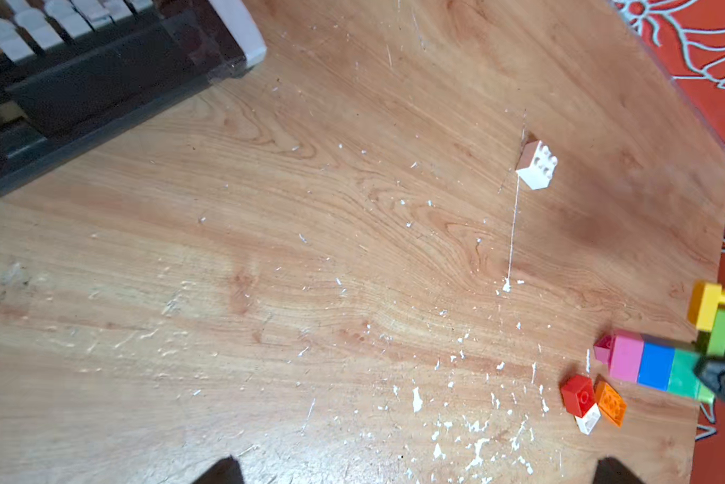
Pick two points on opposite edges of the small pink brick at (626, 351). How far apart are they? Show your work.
True span ≈ 3.7 cm
Opposite edges: (623, 380), (629, 332)
Apparent span = √((629 - 623)² + (380 - 332)²) = 48 px
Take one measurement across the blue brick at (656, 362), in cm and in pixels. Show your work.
True span ≈ 3.1 cm
Opposite edges: (651, 387), (660, 346)
Apparent span = √((660 - 651)² + (387 - 346)²) = 42 px
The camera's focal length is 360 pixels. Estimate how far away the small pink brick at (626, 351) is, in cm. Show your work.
Distance from the camera = focal length × true span / apparent span = 360 × 3.7 / 48 = 27.8 cm
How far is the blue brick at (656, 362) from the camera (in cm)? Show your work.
Distance from the camera = focal length × true span / apparent span = 360 × 3.1 / 42 = 26.6 cm
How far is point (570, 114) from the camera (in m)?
0.41
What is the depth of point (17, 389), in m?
0.18
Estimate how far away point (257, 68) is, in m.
0.23
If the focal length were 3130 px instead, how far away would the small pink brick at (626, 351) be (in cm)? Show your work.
Distance from the camera = focal length × true span / apparent span = 3130 × 3.7 / 48 = 241.3 cm
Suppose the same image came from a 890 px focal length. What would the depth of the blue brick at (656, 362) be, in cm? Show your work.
Distance from the camera = focal length × true span / apparent span = 890 × 3.1 / 42 = 65.7 cm
